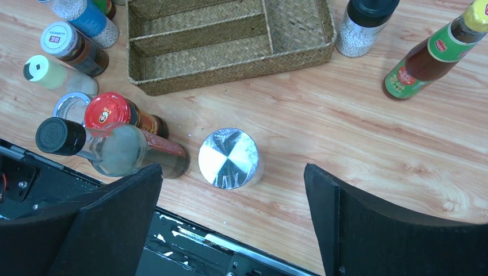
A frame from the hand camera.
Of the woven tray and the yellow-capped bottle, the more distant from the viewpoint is the woven tray.
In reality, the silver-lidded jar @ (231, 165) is 6.8 cm wide.
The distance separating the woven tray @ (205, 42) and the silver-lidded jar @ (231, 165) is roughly 29.1 cm.
